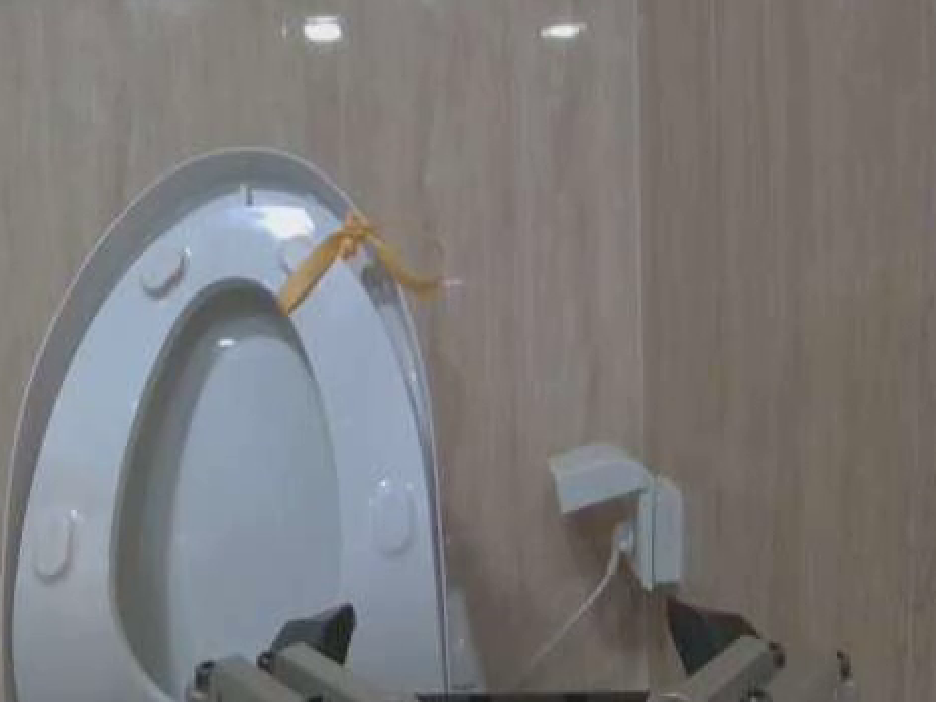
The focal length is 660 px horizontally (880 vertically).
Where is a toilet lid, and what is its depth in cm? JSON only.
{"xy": [224, 454], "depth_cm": 62.5}
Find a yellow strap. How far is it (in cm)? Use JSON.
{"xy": [358, 232], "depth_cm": 60.5}
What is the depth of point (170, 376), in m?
0.602
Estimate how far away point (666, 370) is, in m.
0.847
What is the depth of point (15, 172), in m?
0.858
